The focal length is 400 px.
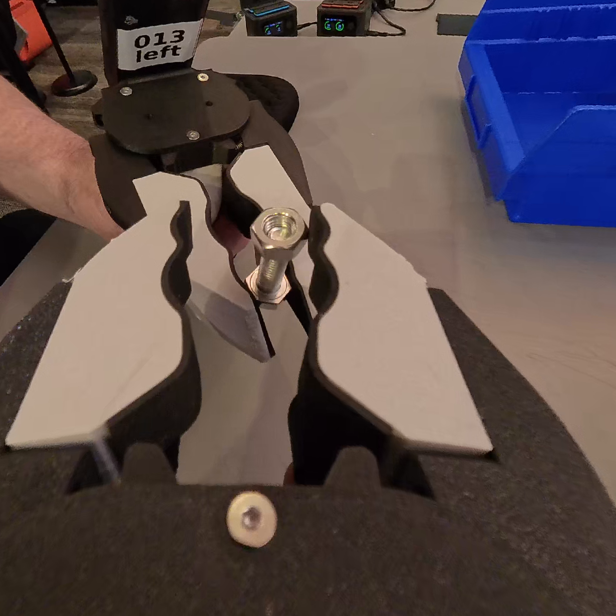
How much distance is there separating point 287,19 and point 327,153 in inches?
14.34

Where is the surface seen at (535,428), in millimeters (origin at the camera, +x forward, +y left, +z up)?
(74, -35, -18)

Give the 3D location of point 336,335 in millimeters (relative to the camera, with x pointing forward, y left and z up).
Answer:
(83, -5, -5)

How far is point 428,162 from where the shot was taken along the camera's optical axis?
0.359 meters

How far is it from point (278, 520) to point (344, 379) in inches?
1.05

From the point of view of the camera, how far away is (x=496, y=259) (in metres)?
0.300

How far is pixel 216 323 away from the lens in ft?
0.499

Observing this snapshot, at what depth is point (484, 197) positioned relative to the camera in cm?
33.4

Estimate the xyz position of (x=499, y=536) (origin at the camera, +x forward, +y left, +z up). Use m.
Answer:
(0.061, -0.023, -0.028)

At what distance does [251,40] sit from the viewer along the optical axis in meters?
0.510

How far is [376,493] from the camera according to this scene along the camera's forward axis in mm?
58

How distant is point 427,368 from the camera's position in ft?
0.262

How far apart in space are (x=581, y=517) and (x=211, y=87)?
202 mm

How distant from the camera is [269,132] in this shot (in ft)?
0.617

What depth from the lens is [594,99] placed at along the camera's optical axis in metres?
0.400
